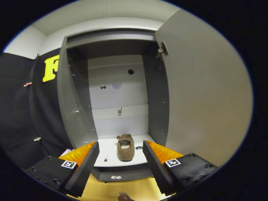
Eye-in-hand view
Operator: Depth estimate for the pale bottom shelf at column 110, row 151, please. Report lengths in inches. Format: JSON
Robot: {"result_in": 15.2}
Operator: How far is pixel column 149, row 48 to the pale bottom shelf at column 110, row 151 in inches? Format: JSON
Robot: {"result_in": 24.0}
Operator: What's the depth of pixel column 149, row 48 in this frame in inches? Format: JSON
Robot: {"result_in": 14.6}
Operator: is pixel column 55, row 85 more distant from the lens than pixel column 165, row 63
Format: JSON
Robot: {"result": true}
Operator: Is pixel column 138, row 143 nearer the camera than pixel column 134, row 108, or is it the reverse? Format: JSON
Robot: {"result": "pixel column 138, row 143"}
